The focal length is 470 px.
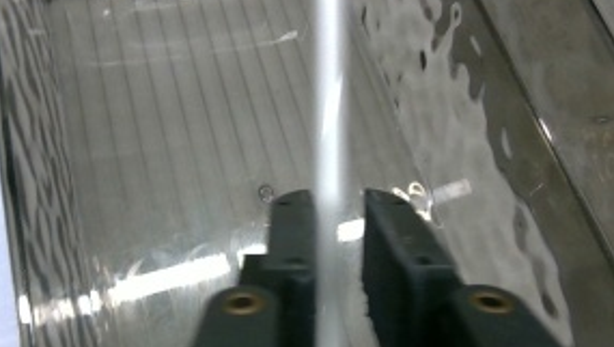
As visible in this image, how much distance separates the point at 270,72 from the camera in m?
0.224

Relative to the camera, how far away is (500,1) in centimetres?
22.1

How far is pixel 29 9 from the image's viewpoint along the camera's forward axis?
0.176 m

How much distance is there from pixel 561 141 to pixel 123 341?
19.0cm

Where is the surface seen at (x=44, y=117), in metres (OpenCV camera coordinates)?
(-0.090, -0.019, 0.158)

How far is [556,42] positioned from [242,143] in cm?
13.7

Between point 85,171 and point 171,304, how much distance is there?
0.064m

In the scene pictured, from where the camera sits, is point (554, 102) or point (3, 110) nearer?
point (3, 110)

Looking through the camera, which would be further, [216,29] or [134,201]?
[216,29]

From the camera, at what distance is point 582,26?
18.1 centimetres

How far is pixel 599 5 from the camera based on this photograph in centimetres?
29.9

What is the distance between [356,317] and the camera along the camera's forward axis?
185 millimetres

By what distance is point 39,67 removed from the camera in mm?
171

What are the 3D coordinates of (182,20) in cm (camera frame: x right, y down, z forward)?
(-6.0, -7.3, 22.7)

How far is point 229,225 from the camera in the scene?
0.623 feet

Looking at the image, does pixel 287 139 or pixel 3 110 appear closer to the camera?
pixel 3 110

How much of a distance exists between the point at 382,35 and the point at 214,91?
3.36 inches
